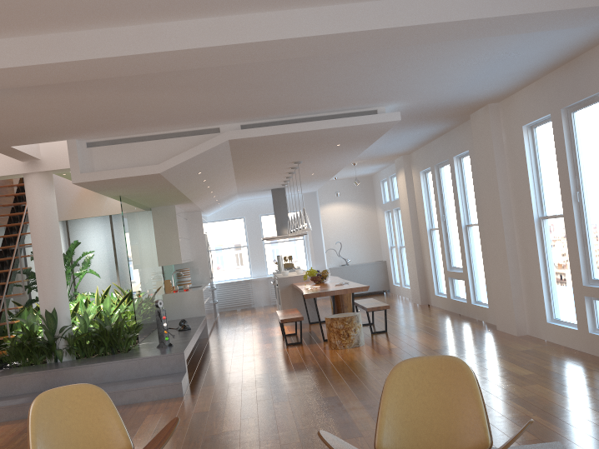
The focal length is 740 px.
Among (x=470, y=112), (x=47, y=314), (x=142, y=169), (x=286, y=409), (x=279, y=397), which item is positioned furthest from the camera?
(x=470, y=112)

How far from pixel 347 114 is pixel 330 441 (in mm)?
5077

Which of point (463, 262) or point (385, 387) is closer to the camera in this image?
point (385, 387)

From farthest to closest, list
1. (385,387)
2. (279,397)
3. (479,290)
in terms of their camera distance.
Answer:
(479,290) > (279,397) > (385,387)

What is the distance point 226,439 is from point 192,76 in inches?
107

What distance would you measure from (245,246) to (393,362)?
397 inches

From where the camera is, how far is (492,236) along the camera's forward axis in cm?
895

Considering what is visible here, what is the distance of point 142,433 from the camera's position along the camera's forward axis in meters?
6.01

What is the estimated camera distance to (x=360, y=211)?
17.1 metres

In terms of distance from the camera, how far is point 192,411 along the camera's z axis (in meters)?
6.61

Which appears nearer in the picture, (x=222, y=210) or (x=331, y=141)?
(x=331, y=141)

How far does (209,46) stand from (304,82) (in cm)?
182

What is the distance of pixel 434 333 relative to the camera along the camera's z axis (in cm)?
954

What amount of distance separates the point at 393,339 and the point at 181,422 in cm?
394

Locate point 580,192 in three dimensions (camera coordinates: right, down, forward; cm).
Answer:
(262, -30, 691)

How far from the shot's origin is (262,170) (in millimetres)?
11027

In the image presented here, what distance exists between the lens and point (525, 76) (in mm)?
7125

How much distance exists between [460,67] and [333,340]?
4.14 meters

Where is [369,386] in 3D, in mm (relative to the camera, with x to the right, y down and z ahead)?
(644, 1486, 6722)

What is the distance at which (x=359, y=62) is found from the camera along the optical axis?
5715 millimetres

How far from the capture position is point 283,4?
4.39 meters

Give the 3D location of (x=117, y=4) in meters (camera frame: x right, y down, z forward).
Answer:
(-0.99, -1.19, 4.04)

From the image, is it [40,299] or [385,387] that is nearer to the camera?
[385,387]
